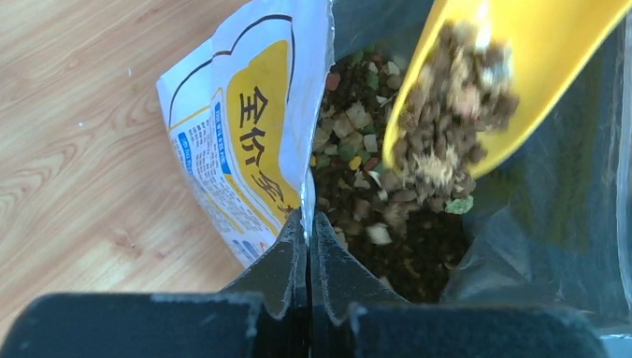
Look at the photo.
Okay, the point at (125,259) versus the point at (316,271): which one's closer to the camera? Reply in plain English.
Of the point at (125,259) and the point at (316,271), the camera is closer to the point at (316,271).
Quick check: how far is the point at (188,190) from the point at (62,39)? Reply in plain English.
The point at (62,39) lies at a distance from the point at (188,190) of about 0.175 m.
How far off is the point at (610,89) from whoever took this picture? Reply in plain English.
The estimated depth of the point at (610,89) from the camera is 0.174 m.
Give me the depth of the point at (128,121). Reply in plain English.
The distance between the lens and the point at (128,121) is 0.370 m.
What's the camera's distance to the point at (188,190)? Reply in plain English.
The z-distance from the camera to the point at (188,190) is 0.384 m.
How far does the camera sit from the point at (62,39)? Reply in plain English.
The point at (62,39) is at a depth of 0.356 m.
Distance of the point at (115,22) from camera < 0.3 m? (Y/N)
N
